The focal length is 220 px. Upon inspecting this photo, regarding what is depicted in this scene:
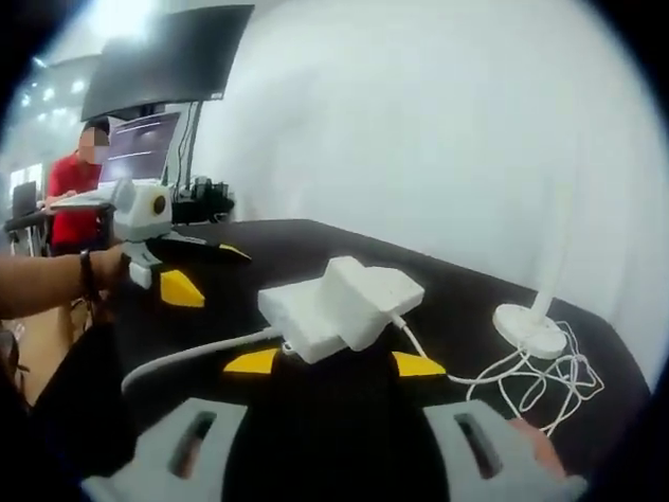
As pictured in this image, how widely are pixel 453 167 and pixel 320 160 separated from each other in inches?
20.31

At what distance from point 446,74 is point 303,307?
0.794m

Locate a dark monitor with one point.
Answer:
[165,59]

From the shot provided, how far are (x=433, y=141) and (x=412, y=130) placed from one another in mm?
80

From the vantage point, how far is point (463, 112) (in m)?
0.496

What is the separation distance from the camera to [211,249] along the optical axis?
26.0cm

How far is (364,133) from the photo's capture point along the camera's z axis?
715 mm

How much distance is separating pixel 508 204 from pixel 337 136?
0.646 m

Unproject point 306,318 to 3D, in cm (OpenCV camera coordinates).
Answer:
(-2.5, 5.9, 18.9)

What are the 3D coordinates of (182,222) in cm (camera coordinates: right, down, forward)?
(-91.6, -17.1, 112.4)

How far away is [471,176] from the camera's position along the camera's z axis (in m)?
0.524

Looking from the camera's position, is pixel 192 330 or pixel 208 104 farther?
pixel 208 104

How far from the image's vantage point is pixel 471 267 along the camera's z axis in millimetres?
558

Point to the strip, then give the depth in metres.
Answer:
(303, 314), 0.193 metres

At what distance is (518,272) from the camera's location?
0.465 m

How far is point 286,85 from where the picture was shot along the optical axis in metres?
0.933

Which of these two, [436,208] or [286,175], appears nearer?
[436,208]

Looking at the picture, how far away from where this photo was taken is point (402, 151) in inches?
25.32
